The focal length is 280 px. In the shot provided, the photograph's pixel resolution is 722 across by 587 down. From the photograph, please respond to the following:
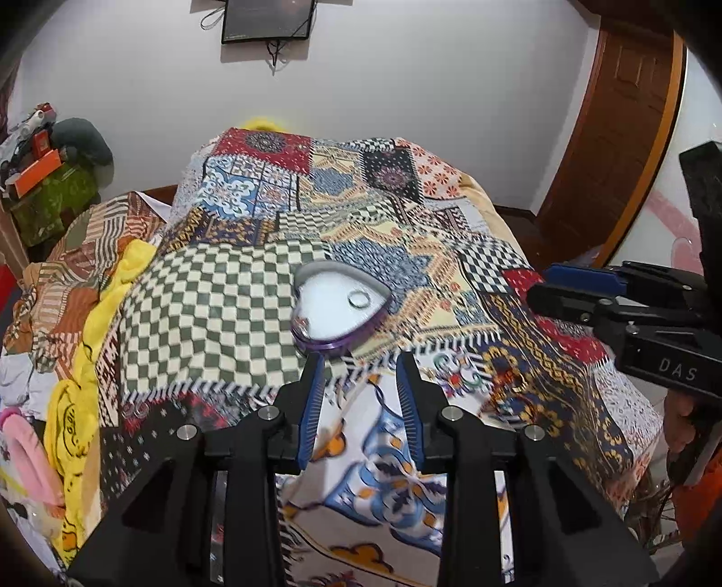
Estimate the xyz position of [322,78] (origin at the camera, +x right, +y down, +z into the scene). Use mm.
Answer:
(-190, -1020, 1041)

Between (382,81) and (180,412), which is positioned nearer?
(180,412)

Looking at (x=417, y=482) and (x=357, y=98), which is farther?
(x=357, y=98)

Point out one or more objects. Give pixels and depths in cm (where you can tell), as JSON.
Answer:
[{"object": "patchwork bedspread", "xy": [253, 297], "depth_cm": 28.1}, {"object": "heart-shaped jewelry box", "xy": [336, 311], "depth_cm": 26.2}, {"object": "ring", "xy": [359, 299]}]

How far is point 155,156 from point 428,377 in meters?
1.609

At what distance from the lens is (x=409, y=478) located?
0.490 ft

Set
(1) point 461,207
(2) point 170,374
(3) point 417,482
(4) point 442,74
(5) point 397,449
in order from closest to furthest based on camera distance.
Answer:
(3) point 417,482 < (5) point 397,449 < (2) point 170,374 < (1) point 461,207 < (4) point 442,74

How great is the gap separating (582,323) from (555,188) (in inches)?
87.43

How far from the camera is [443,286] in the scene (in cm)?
30.8

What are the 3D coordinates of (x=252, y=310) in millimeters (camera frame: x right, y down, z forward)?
(-114, 20, 272)

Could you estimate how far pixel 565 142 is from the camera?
144.7 cm

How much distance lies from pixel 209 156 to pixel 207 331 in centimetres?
46.6

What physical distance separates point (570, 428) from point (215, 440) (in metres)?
0.256

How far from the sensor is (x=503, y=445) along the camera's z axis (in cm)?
6.5

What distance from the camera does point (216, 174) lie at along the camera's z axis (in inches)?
17.74

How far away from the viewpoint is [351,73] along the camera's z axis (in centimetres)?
105.0

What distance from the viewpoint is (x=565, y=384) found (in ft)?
0.725

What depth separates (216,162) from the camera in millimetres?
471
